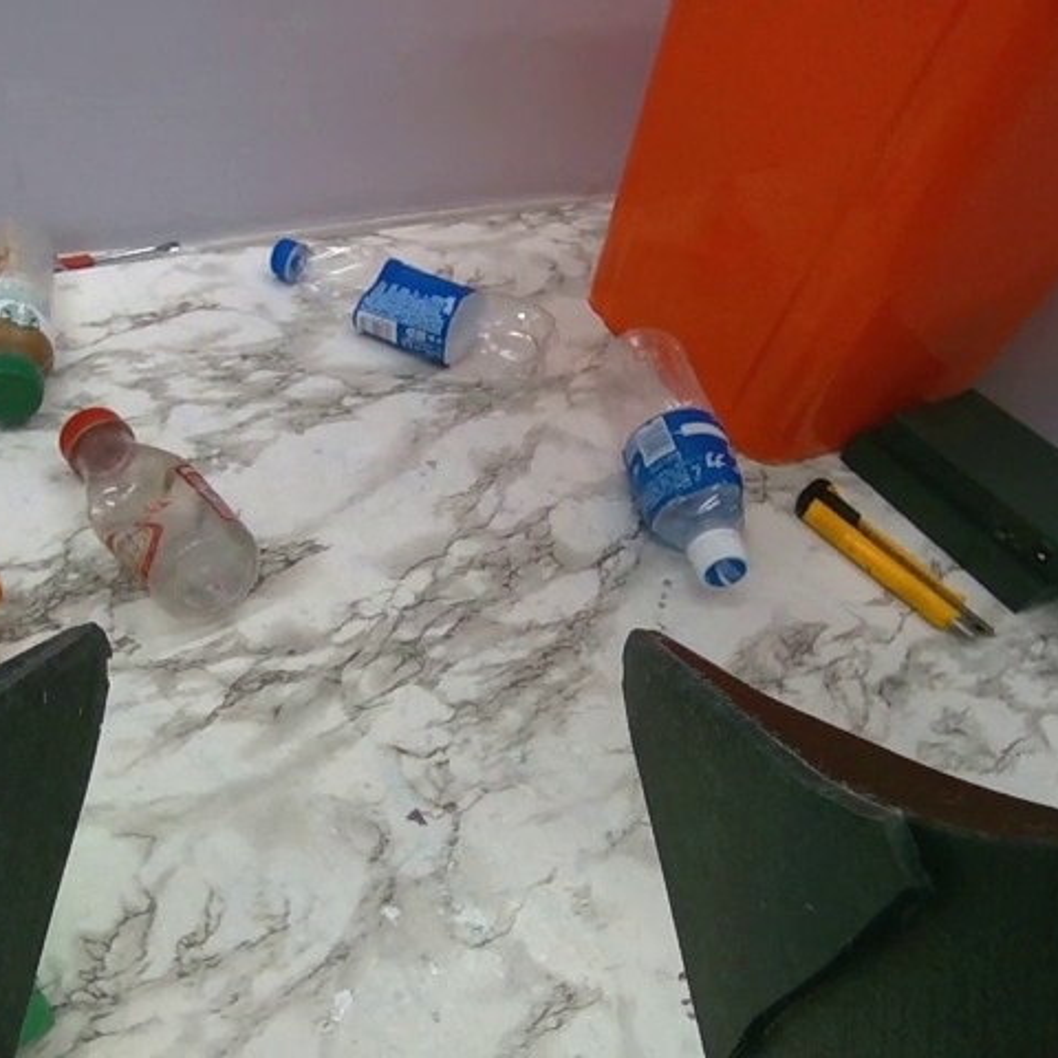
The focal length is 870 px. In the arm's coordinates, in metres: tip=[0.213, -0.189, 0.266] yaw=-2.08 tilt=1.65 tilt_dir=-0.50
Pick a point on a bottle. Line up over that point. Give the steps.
Bottle: at (164, 523)
Spot straight below the gripper: (281, 1049)
Gap right in the image ~ -0.082 m
Gap up in the image ~ 0.214 m
Image right, in the arm's axes = (cos(yaw), sin(yaw)) = (cos(-2.08), sin(-2.08)) = (-0.487, -0.873)
Image up, in the arm's axes = (-sin(yaw), cos(yaw)) = (0.873, -0.487)
Move = gap right * image right + gap up * image up = -0.082 * (-0.487, -0.873) + 0.214 * (0.873, -0.487) = (0.227, -0.033) m
Goal = tip + move = (0.213, -0.189) + (0.227, -0.033) = (0.440, -0.222) m
Distance to move = sqrt(0.227**2 + (-0.033)**2) = 0.229 m
Lined up already (within 0.02 m)? 0.229 >= 0.02, so no
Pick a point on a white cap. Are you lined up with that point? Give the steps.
White cap: at (717, 552)
Spot straight below the gripper: (281, 1049)
Gap right in the image ~ 0.222 m
Gap up in the image ~ 0.250 m
Image right, in the arm's axes = (cos(yaw), sin(yaw)) = (cos(-2.08), sin(-2.08)) = (-0.487, -0.873)
Image up, in the arm's axes = (-sin(yaw), cos(yaw)) = (0.873, -0.487)
Move = gap right * image right + gap up * image up = 0.222 * (-0.487, -0.873) + 0.250 * (0.873, -0.487) = (0.110, -0.316) m
Goal = tip + move = (0.213, -0.189) + (0.110, -0.316) = (0.323, -0.505) m
Distance to move = sqrt(0.110**2 + (-0.316)**2) = 0.335 m
Lined up (within 0.02 m)? 0.335 >= 0.02, so no
